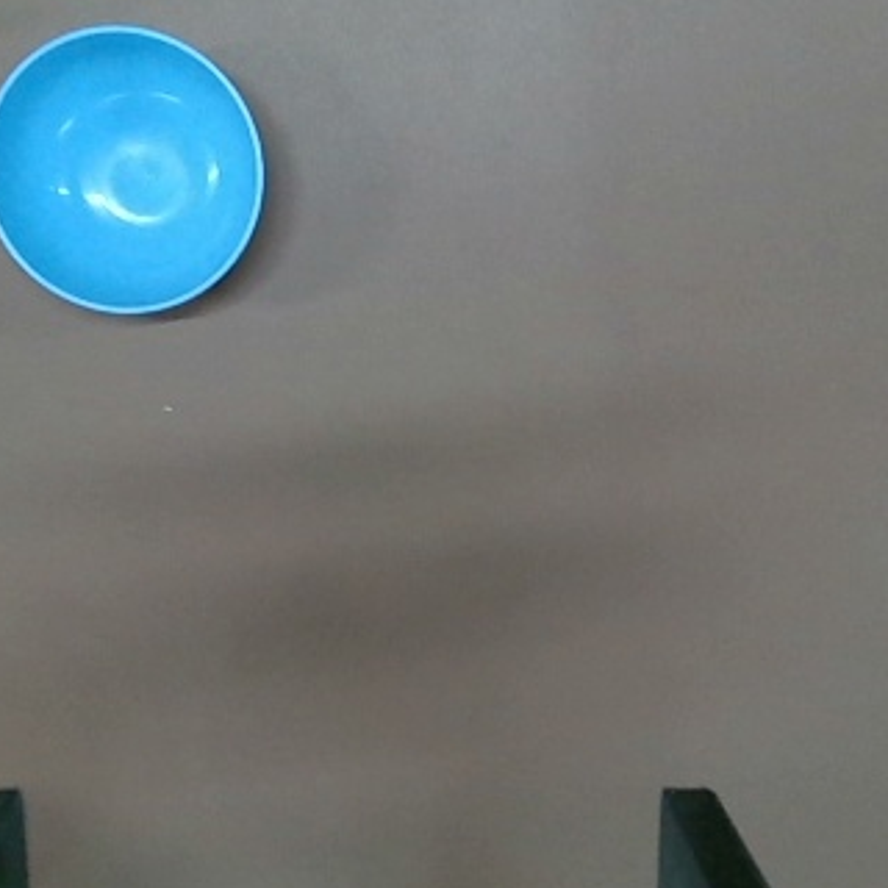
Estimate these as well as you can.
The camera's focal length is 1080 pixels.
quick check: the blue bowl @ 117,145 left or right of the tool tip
left
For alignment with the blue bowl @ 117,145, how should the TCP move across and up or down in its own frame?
left by 140 mm; up by 160 mm
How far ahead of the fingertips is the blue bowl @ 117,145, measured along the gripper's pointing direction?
approx. 394 mm
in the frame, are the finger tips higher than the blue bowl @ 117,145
no
